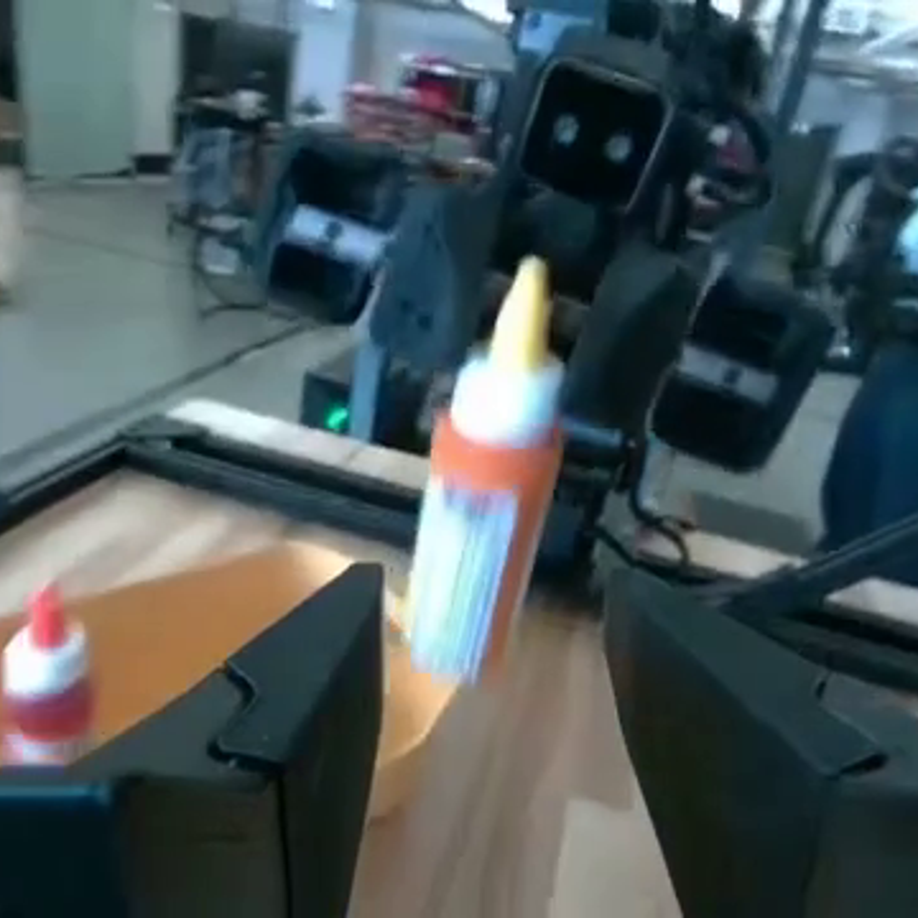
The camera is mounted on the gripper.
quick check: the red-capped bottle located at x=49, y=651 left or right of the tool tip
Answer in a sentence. To reach the red-capped bottle located at x=49, y=651, the hand has to go left.
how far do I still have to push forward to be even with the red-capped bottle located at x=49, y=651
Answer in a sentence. The fingertips would come level with the red-capped bottle located at x=49, y=651 after a forward move of 18.0 cm.
